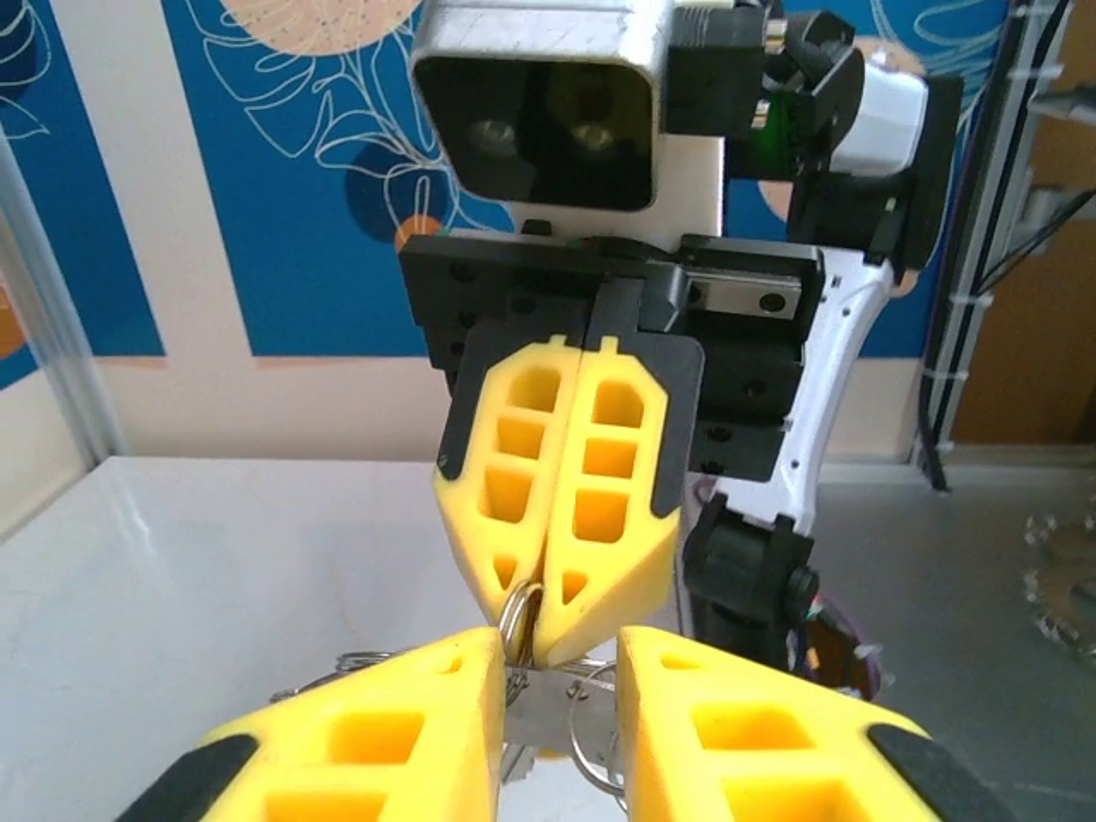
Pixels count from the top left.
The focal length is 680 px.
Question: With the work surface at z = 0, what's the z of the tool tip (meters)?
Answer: 0.365 meters.

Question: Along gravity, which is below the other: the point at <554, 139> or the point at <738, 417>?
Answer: The point at <738, 417>.

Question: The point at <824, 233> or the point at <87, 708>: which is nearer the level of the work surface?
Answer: The point at <87, 708>.

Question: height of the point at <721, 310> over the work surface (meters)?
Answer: 0.381 meters.

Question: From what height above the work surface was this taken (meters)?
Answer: 0.440 meters.

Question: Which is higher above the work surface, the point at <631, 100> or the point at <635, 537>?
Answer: The point at <631, 100>.

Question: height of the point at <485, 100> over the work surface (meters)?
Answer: 0.432 meters.

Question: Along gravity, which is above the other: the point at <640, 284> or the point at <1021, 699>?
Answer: The point at <640, 284>.

